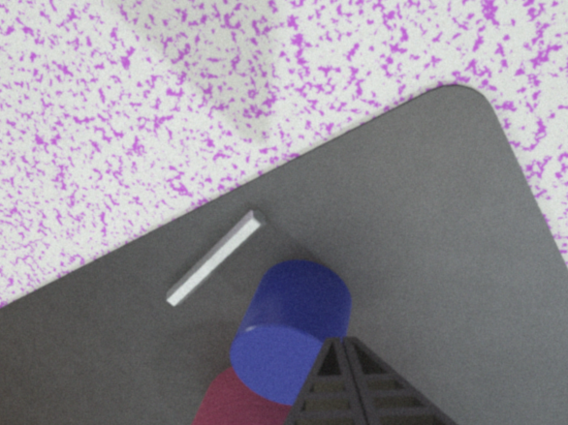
1. how much behind the point at 411,121 is the point at 39,94
Tell me briefly.
3.7 cm.
2. How far off is the cylinder at 289,327 from whoever took this picture? Tell me briefly.
I'd estimate 18.5 cm.
3. Estimate how far from the lens the point at 215,60 is. Tell me briefly.
Roughly 18.8 cm.
4. Which has the larger distance to the camera, the point at 76,287 or the point at 531,258? Tell me briefly.
The point at 76,287.
5. Would you say the point at 151,15 lies more than 9 cm from where the camera is? (Y/N)
Y
6. How far from the point at 76,287 is the cylinder at 289,327? Tell me briefly.
Roughly 14.5 cm in a straight line.
7. How far does the point at 508,379 lie from the point of view of this shot? Tell me briefly.
Maybe 22.9 cm.
